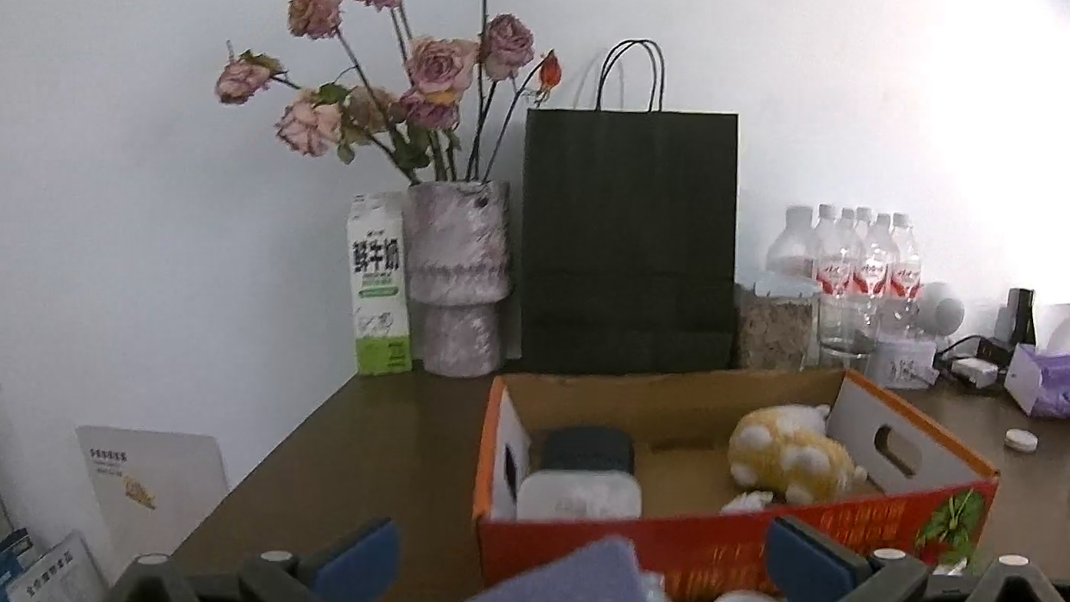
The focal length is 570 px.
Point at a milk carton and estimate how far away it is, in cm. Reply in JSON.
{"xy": [377, 238], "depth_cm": 66.9}
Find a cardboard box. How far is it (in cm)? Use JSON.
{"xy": [709, 550], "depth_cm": 28.3}
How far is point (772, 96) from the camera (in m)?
0.69
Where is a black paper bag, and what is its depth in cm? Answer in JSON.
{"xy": [628, 196], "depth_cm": 64.1}
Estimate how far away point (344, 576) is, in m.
0.11
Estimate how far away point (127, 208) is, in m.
0.73
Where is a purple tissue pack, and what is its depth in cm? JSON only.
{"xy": [1055, 387], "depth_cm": 54.9}
